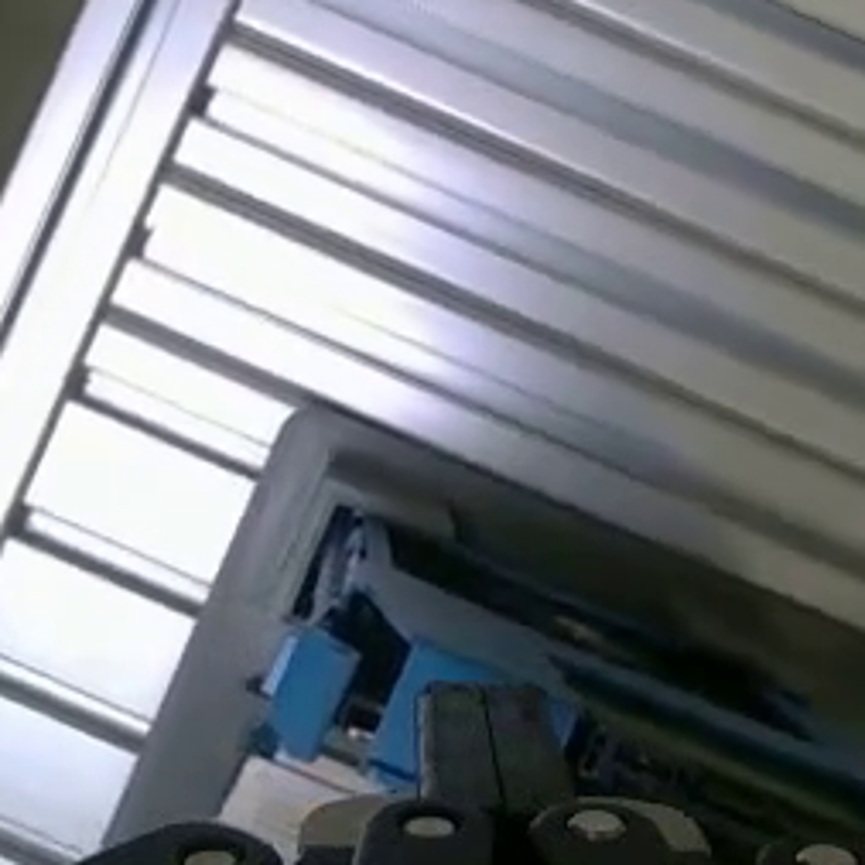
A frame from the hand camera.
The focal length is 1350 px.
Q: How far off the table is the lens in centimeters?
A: The lens's height over the table is 35.0 cm.
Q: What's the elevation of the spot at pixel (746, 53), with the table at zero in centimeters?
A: Measured up from the table, the spot at pixel (746, 53) is at 0.0 cm.
